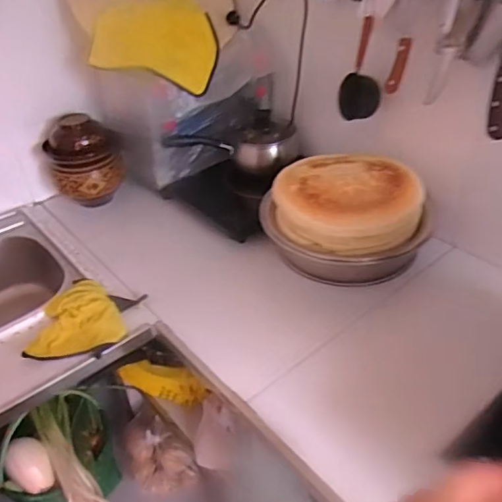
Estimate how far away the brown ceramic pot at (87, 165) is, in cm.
124.1
